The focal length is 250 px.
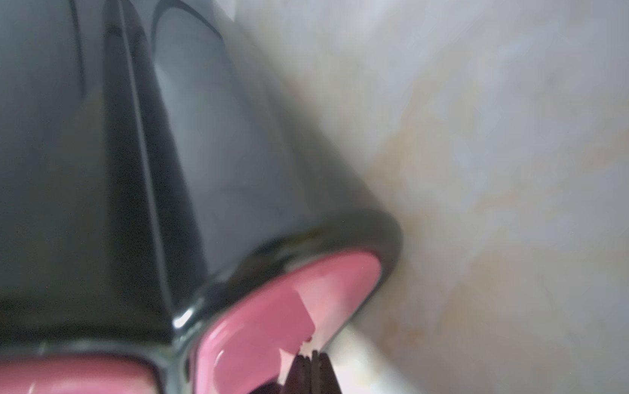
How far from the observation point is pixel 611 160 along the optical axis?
0.129 feet

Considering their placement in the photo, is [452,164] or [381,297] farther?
[381,297]

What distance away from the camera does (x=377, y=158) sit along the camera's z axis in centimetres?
7.7

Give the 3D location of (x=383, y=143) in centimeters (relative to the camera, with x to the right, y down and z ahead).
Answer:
(2.0, -1.4, 7.4)

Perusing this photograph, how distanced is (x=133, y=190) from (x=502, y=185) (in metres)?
0.090

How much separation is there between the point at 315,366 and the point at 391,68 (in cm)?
8.6

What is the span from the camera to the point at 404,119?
6.6cm

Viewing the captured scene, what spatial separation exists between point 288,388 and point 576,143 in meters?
0.082

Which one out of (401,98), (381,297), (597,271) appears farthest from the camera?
(381,297)

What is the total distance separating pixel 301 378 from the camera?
7.5 cm

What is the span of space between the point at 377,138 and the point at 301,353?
7.6 cm

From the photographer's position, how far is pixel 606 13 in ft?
0.127

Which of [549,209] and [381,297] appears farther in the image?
[381,297]

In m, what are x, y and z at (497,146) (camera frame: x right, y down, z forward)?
(0.035, -0.009, 0.050)

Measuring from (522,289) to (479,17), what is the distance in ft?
0.165

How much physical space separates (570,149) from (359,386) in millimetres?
101

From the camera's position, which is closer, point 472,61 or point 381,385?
point 472,61

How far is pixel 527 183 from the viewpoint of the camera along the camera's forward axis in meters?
0.048

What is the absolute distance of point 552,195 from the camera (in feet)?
0.148

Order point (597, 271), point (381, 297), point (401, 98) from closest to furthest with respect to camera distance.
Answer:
point (597, 271), point (401, 98), point (381, 297)

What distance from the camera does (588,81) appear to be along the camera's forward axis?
0.040m

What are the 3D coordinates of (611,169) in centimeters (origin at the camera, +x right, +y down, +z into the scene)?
(4.5, -0.4, 4.0)

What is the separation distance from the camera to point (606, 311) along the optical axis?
0.043 metres
